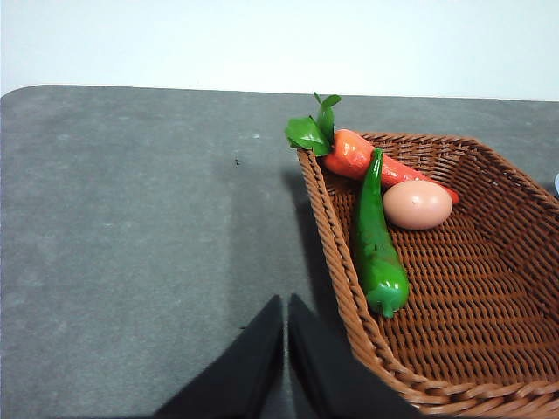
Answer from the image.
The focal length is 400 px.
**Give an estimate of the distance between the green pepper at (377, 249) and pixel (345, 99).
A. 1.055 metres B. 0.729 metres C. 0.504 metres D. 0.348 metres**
C.

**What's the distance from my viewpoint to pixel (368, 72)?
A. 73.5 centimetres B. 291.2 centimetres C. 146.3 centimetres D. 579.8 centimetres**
A.

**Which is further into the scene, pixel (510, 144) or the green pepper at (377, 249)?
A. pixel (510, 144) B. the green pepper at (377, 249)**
A.

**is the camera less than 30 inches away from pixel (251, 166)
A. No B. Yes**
B.

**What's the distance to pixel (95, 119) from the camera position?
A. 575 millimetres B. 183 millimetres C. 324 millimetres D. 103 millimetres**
A.

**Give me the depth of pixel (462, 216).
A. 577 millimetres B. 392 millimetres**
B.

